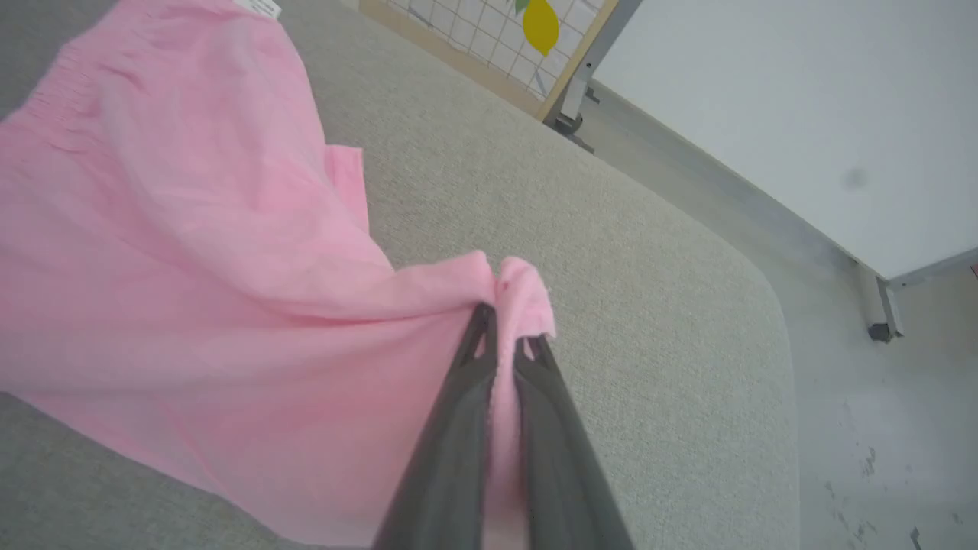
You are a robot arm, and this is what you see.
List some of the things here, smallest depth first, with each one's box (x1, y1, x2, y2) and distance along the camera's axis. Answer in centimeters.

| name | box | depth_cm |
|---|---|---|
| white grid board | [386, 0, 604, 100] | 76.6 |
| whiteboard | [594, 0, 978, 279] | 80.2 |

